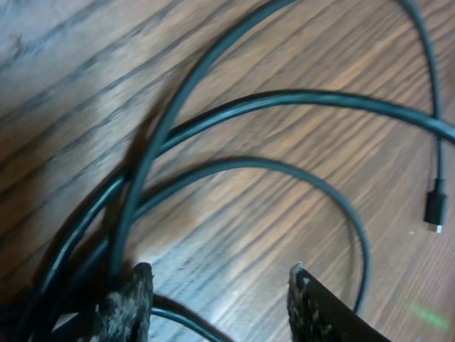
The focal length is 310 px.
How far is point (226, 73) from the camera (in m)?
0.109
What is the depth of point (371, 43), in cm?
15.8
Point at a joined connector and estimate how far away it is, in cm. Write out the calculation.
Pixel: (435, 214)
Endpoints: (433, 230), (439, 178)
Size in the image = sqrt((439 - 433)^2 + (230 - 178)^2) = 52 px
Physical size: about 4.0 cm
Depth = focal length * physical size / size in the image = 310 * 4.0 / 52 = 23.8 cm
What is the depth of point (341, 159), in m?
0.158
